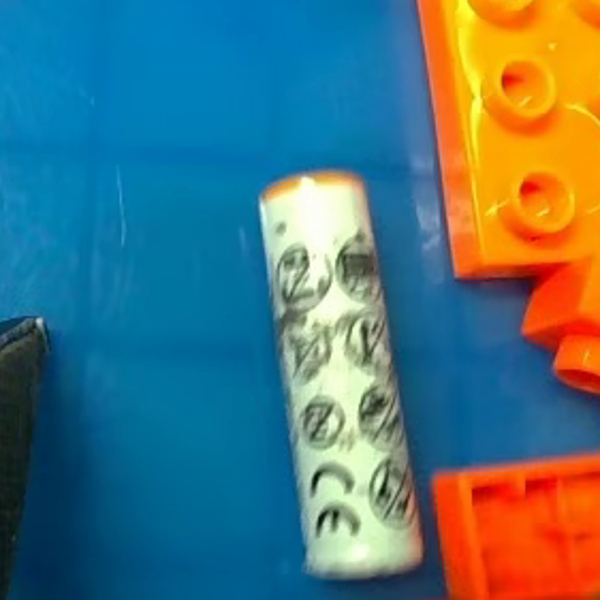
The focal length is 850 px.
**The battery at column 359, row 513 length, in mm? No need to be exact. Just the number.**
49

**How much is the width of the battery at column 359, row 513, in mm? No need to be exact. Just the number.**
14

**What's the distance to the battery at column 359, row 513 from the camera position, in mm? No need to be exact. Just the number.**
99

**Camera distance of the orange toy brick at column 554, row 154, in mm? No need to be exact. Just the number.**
113

